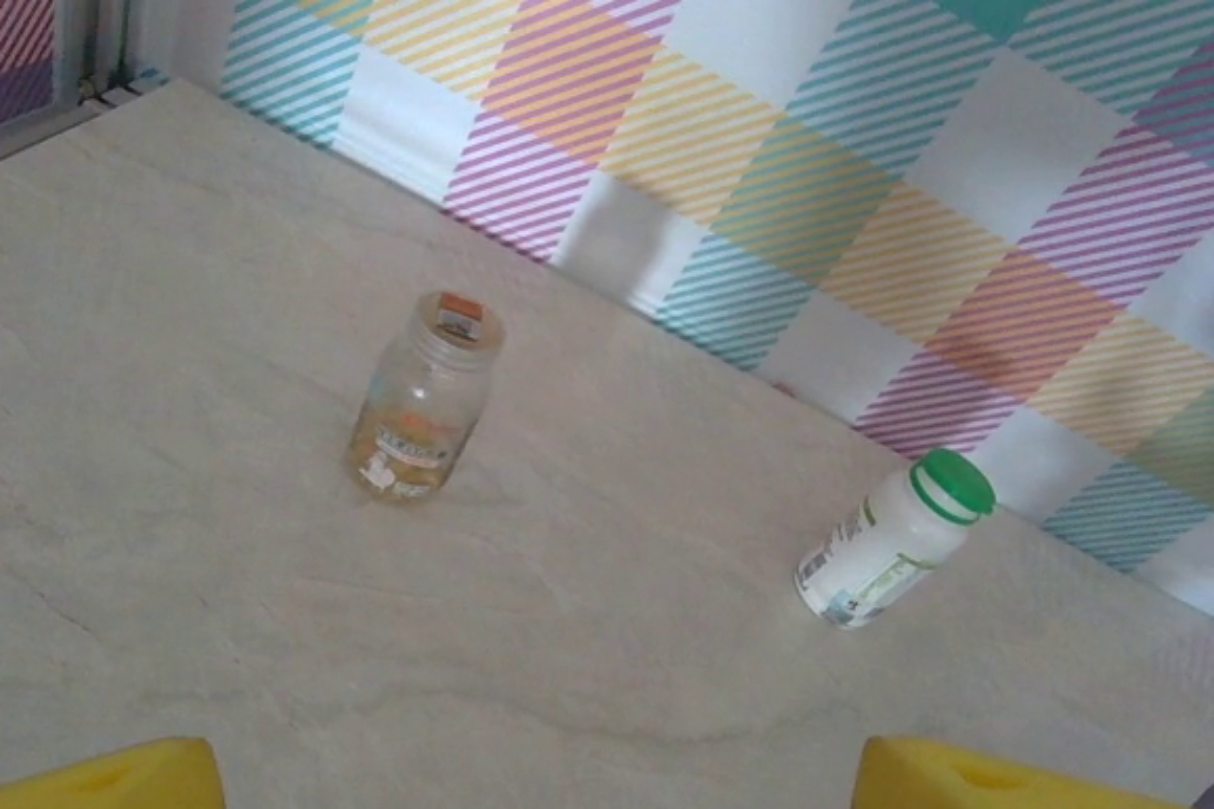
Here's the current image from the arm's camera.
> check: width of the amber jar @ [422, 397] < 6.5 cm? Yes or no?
yes
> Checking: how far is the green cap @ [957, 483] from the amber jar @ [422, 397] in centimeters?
26.2 cm
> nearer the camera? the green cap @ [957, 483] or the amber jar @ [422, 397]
the amber jar
